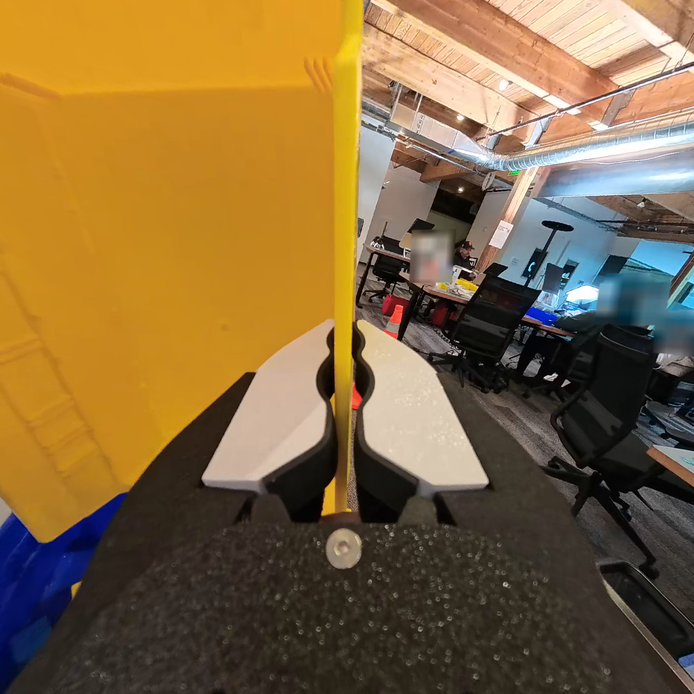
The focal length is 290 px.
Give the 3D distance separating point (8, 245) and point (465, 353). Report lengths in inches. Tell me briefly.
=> From point (8, 245) to point (465, 353) it is 123.5 inches.
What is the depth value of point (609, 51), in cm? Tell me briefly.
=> The estimated depth of point (609, 51) from the camera is 306.0 centimeters.
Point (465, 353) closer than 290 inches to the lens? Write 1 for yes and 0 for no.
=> 1
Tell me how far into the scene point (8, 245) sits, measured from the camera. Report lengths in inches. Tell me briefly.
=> The camera is separated from point (8, 245) by 6.2 inches.
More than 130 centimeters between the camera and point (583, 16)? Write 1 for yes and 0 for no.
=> 1
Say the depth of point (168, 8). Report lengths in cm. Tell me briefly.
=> Point (168, 8) appears at a camera distance of 12.3 centimeters.
